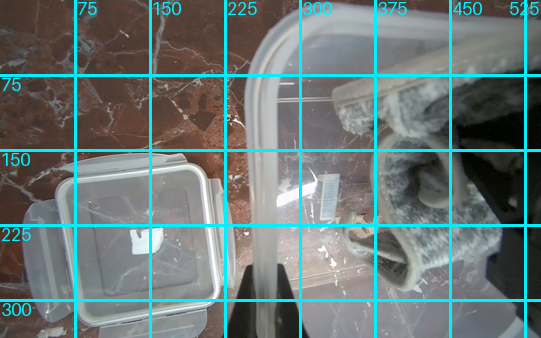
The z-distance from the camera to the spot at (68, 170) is 222 mm.
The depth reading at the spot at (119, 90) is 228 mm.
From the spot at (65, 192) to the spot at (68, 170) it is 24 mm.
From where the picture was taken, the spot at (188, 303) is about 249 mm away.
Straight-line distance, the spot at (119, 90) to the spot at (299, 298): 342 mm.
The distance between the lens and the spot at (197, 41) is 233 mm.
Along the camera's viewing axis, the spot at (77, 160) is 228 mm out.
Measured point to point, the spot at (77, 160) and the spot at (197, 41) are 199 mm apart.
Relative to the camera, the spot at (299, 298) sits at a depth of 263 mm.
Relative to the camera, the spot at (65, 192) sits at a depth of 221 mm.
